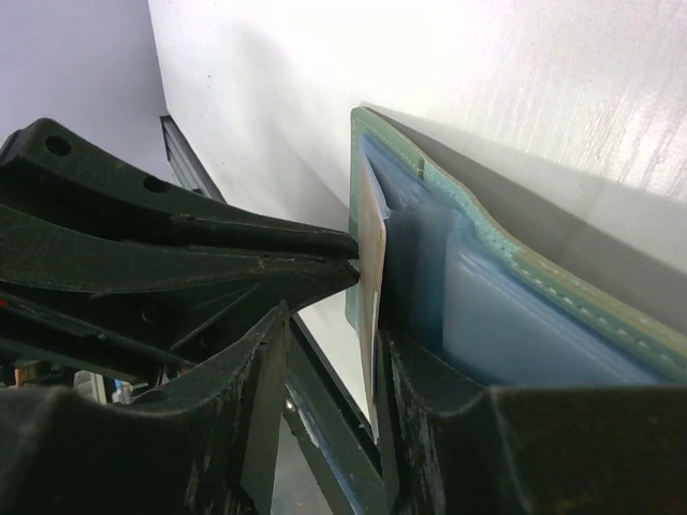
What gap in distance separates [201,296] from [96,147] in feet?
0.220

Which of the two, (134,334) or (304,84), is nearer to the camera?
(134,334)

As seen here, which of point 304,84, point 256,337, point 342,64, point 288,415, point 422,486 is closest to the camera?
point 422,486

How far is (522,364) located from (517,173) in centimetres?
4.6

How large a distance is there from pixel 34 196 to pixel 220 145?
0.222 m

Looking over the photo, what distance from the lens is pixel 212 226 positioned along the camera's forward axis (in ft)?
0.522

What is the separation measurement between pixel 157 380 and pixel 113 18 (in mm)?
538

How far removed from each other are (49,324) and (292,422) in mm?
264

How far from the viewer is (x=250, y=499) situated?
8.8cm

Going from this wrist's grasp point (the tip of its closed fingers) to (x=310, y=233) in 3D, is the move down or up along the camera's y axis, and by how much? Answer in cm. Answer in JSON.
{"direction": "up", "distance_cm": 3.0}

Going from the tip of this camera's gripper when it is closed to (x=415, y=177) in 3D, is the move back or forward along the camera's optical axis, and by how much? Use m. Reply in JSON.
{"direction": "back", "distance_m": 0.023}

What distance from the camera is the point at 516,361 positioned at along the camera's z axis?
0.101 metres

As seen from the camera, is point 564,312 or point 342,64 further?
point 342,64

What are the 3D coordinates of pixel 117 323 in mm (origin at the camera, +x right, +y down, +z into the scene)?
(-82, 23, 150)

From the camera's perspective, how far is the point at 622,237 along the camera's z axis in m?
0.084

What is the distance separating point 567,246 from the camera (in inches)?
3.76

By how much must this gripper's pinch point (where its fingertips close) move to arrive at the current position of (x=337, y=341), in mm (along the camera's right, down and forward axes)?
(1, 26, 89)

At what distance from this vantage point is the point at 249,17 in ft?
0.745

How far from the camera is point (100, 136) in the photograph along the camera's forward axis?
595 millimetres

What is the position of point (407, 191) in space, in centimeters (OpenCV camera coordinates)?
(1.8, -2.1, 12.7)

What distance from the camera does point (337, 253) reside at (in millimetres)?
172

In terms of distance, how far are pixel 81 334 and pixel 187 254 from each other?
0.052 meters

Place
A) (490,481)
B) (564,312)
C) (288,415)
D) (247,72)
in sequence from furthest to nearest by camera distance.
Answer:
(288,415), (247,72), (564,312), (490,481)

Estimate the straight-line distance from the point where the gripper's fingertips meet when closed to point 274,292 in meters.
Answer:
0.027

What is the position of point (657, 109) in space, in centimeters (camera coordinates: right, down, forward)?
(5.5, -2.6, 7.3)

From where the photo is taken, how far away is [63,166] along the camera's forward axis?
0.466 feet
